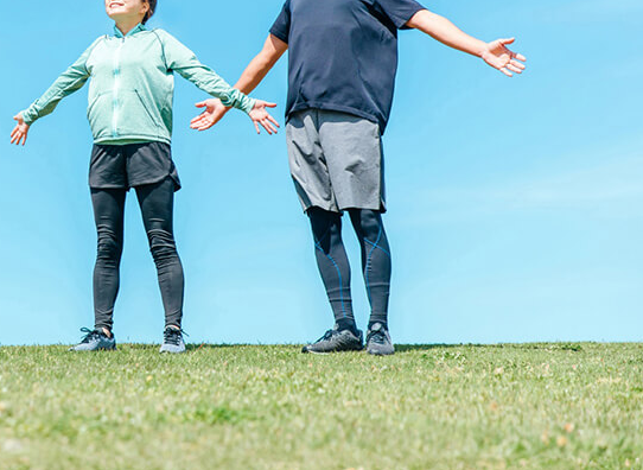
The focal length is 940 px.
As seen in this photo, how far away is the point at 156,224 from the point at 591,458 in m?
5.10

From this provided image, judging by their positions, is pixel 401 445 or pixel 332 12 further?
pixel 332 12

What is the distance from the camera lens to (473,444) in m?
5.20

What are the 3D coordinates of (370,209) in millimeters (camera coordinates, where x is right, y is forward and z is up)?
(470, 8938, 244)

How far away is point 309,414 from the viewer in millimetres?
5448

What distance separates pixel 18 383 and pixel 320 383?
2.07 meters

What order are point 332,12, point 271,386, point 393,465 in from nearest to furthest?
1. point 393,465
2. point 271,386
3. point 332,12

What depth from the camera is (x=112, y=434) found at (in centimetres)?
485

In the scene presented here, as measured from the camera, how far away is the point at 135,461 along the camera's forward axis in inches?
183

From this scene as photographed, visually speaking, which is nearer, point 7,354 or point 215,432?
point 215,432

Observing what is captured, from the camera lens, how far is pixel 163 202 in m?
9.17

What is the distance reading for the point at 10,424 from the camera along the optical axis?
4899mm

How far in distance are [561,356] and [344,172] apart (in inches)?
120

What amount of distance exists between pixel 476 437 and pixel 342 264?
4.08 m

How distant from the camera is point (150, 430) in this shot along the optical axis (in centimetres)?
494

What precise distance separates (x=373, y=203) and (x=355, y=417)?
12.4ft

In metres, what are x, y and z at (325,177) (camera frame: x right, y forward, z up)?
(0.04, 9.17, 0.56)

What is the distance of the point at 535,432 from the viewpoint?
5.45 meters

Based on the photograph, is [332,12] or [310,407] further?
[332,12]

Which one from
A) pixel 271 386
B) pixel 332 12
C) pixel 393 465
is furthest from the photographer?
pixel 332 12

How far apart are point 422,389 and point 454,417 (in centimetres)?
93

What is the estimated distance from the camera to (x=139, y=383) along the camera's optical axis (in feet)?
21.4

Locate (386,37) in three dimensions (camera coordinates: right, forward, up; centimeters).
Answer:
(64, 919, 195)
